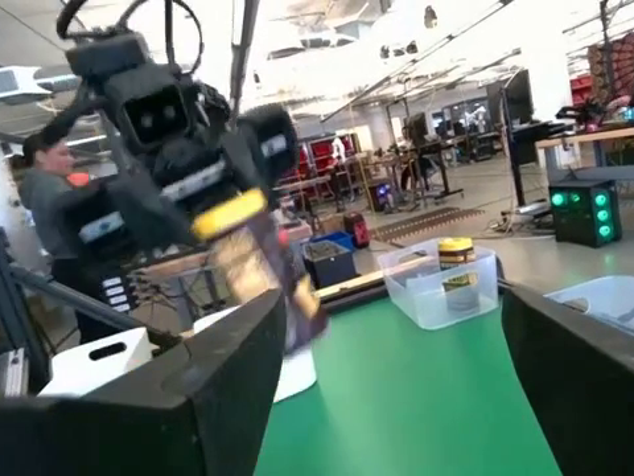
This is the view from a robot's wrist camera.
The depth at the surface at (506, 106) is 421 centimeters.
Measured from the camera, the surface at (223, 140) is 32 centimeters away.
From the lens, the surface at (486, 124) is about 537 centimeters away.
Of the two, the surface at (258, 271) and the surface at (589, 368), the one nearest the camera is the surface at (589, 368).
Of the surface at (576, 234) and the surface at (278, 82), the one sitting further away is the surface at (278, 82).
